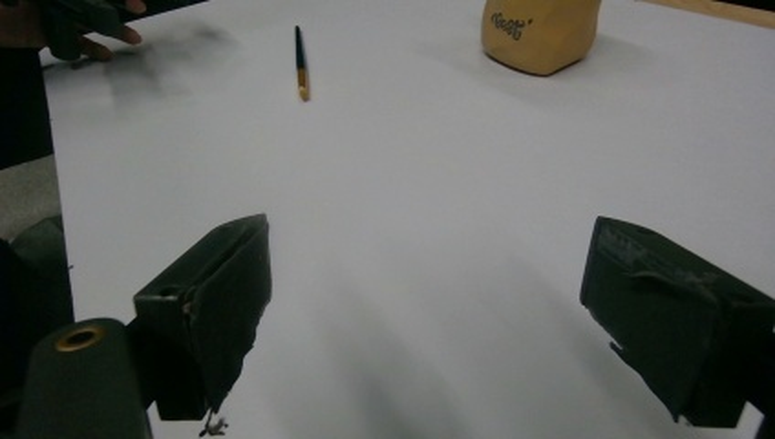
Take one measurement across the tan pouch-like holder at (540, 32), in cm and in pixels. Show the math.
Real size ~ 8.0 cm
Edge pixels: (483, 37), (594, 37)
Size in pixels = 594 - 483 = 111 px
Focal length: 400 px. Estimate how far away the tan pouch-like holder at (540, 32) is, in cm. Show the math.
Distance from the camera = focal length * real size / size in pixels = 400 * 8.0 / 111 = 28.8 cm
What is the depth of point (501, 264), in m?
0.18
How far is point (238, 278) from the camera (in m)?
0.08
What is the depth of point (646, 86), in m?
0.27
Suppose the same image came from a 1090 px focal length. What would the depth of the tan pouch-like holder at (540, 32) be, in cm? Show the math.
Distance from the camera = focal length * real size / size in pixels = 1090 * 8.0 / 111 = 78.6 cm
